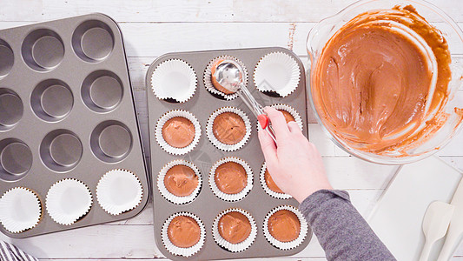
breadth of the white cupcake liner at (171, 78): 2.8 in
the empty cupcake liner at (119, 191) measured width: 2.9 in
